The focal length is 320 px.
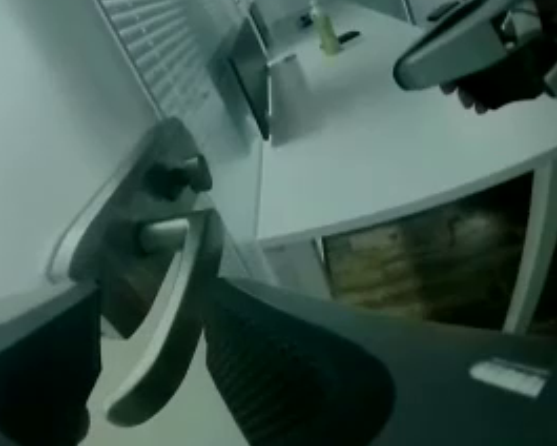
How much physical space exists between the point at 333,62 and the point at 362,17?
51.4cm

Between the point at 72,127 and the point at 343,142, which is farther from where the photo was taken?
the point at 343,142

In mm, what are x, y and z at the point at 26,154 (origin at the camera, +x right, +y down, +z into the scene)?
(-171, -39, 168)

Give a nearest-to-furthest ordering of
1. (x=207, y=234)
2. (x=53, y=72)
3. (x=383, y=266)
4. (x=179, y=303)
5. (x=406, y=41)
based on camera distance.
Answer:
(x=179, y=303) → (x=207, y=234) → (x=53, y=72) → (x=406, y=41) → (x=383, y=266)

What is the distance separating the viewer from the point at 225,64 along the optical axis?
0.76 meters

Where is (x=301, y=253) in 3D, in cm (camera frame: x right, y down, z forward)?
(4.1, 5.4, 60.8)

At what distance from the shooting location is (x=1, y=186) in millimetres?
147

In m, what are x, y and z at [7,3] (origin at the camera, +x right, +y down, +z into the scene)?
(-0.206, -0.169, 0.145)

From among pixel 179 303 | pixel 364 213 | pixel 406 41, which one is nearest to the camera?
pixel 179 303

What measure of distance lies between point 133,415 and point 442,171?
536mm

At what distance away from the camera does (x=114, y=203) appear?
17.1cm

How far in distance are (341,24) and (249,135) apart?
102.1 centimetres

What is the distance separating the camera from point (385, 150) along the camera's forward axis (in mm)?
608

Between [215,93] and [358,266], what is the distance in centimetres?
96.1

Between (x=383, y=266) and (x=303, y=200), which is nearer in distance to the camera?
(x=303, y=200)

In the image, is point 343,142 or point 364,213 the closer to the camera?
point 364,213

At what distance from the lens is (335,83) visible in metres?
0.90

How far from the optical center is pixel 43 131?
0.18 meters

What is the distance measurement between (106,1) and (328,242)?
132.1cm

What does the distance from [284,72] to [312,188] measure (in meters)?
0.74

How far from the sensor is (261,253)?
560 millimetres

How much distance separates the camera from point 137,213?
0.19 metres

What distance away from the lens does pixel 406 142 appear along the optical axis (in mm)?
601
